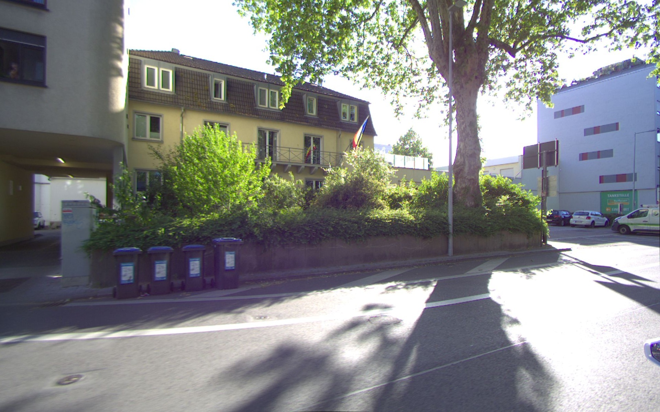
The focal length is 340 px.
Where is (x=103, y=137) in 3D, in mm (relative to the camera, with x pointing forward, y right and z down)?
(10548, -7135, -2142)

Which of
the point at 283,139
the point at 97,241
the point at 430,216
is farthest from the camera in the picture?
the point at 283,139

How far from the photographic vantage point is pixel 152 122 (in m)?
23.6

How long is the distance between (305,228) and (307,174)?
52.6 ft

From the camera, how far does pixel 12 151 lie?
1312 cm

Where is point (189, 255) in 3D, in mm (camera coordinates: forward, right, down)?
(7089, -2996, 939)

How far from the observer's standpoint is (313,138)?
1040 inches

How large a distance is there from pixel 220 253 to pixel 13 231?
1410 cm

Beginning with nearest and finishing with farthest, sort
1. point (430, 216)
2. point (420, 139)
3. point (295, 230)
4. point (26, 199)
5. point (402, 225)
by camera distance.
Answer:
1. point (295, 230)
2. point (402, 225)
3. point (430, 216)
4. point (26, 199)
5. point (420, 139)

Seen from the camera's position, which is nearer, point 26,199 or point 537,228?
point 537,228

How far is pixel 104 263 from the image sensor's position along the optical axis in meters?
7.18

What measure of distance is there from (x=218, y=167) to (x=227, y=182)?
0.43 metres

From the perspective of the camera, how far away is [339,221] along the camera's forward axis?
10.2m

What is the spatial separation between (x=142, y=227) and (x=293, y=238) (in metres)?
3.65

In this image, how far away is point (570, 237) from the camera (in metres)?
19.9

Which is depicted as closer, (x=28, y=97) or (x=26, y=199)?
(x=28, y=97)

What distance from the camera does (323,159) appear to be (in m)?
26.2

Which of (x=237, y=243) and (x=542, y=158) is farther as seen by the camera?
(x=542, y=158)

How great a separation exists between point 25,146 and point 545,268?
57.2 ft

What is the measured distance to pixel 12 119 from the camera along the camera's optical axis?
936 cm

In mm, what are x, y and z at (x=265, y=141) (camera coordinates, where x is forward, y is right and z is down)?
(24022, -4769, -4538)

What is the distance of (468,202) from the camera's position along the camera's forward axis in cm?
1510

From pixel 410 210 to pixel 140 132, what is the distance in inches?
661
